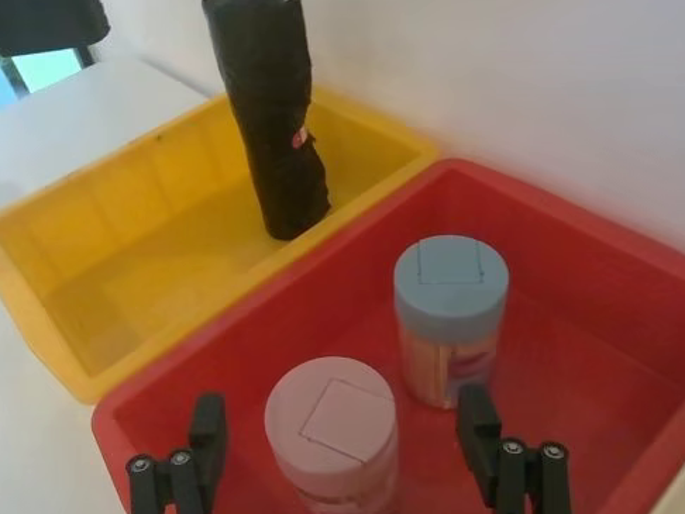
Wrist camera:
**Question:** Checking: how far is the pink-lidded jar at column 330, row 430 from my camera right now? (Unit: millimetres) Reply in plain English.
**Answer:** Looking through the camera, the pink-lidded jar at column 330, row 430 is about 200 mm away.

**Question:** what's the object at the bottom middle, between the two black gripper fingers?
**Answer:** it's a jar with a pale pink lid.

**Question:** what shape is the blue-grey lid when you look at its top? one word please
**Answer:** round

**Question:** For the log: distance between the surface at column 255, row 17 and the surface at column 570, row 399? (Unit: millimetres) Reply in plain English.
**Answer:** In the real scene, the surface at column 255, row 17 and the surface at column 570, row 399 are separated by 250 mm, point to point.

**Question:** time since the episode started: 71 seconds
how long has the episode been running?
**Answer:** it's been running for 71 seconds.

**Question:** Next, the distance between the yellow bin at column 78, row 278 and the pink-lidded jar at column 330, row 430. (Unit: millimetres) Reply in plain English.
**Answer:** The distance separating the yellow bin at column 78, row 278 and the pink-lidded jar at column 330, row 430 is roughly 268 mm.

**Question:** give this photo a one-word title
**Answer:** containers

